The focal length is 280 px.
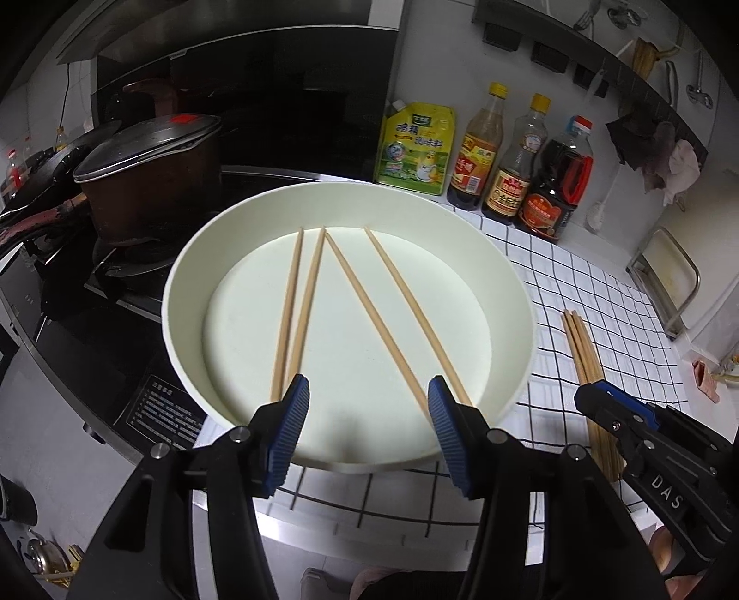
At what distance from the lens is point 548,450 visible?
0.659ft

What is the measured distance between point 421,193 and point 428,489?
18.86 inches

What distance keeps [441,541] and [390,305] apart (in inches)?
8.02

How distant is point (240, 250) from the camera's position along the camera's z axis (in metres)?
0.267

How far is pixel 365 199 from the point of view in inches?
12.15

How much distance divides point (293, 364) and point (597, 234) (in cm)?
68.2

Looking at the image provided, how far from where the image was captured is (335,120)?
15.67 inches

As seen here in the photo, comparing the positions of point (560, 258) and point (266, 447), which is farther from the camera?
point (560, 258)

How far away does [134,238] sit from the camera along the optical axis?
212mm

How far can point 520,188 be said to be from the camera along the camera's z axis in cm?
40.8

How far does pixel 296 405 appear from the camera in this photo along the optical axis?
98 millimetres

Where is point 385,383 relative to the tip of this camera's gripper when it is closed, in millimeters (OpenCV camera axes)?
(13, 20, 76)

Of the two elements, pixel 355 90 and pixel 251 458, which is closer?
pixel 251 458

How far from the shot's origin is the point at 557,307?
0.336 meters

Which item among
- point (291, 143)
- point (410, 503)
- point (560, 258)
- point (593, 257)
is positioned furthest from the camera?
point (593, 257)

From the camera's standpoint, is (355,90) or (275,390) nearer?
(275,390)

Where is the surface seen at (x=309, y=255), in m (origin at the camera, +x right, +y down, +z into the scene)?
(-0.062, -0.057, 0.288)

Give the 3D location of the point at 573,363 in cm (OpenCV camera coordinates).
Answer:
(24.9, 6.4, 27.5)

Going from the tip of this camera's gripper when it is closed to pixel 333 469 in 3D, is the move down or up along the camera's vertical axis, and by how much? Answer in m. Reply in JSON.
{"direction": "down", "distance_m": 0.037}

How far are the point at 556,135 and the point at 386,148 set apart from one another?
0.324m

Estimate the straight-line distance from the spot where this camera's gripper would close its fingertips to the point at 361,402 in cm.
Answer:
7.1

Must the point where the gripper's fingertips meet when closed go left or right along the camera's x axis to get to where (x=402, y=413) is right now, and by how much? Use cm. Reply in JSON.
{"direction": "right", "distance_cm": 2.4}

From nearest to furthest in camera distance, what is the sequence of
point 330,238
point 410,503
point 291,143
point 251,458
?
1. point 251,458
2. point 410,503
3. point 330,238
4. point 291,143

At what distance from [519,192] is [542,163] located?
75mm

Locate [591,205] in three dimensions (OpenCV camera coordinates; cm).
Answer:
(48.5, -22.9, 44.3)

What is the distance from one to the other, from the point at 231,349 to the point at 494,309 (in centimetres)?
23.8

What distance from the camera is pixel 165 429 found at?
6.76 inches
